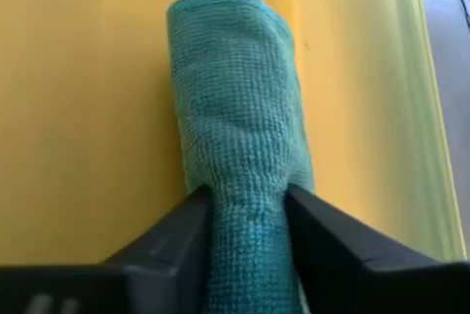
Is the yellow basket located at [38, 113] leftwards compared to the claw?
Yes.
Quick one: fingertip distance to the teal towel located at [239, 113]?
About 0.031 m.
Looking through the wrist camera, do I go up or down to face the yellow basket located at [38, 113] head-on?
Up.
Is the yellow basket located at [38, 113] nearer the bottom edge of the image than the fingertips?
No.
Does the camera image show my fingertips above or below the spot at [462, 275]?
Above.
